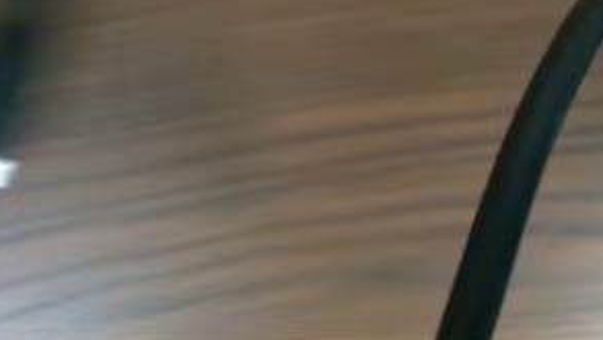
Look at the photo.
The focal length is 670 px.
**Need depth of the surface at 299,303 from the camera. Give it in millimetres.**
The surface at 299,303 sits about 134 mm away.

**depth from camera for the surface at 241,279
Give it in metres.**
Roughly 0.134 m.

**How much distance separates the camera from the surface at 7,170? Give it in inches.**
I'd estimate 5.3 in.

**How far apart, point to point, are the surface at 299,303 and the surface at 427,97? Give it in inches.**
Best guess: 1.9 in.

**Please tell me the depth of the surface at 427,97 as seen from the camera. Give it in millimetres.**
It's roughly 120 mm from the lens.

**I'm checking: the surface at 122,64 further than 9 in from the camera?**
No

